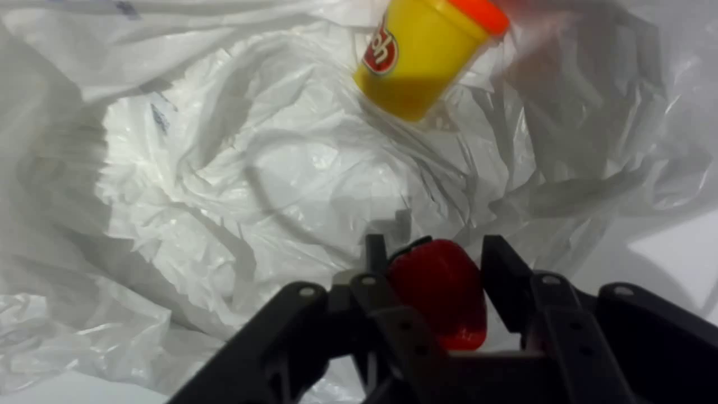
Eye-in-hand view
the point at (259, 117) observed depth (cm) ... 21.1
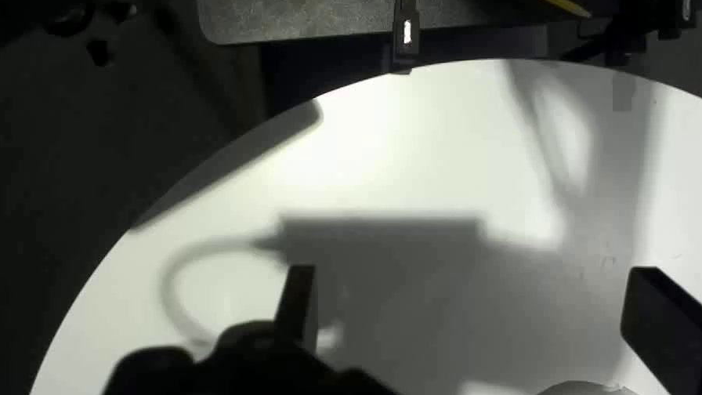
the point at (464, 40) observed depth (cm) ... 57.5
